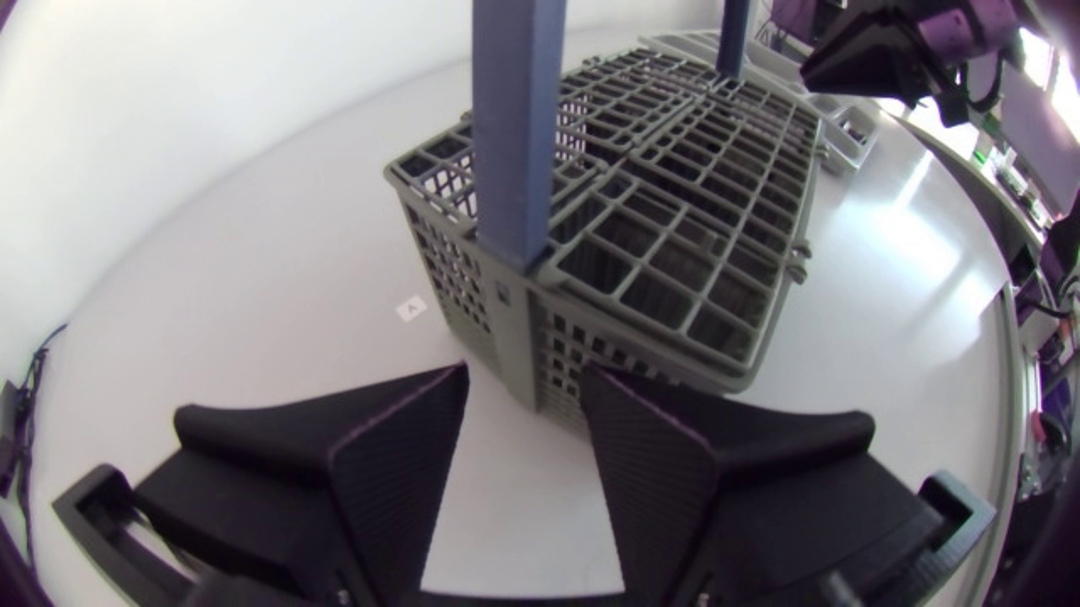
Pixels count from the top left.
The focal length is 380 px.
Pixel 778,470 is 0.151 metres above the table.
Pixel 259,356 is 0.000 metres above the table.
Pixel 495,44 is 0.174 metres above the table.
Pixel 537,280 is 0.113 metres above the table.
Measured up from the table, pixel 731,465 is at 0.151 metres.
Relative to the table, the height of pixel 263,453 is 0.157 metres.
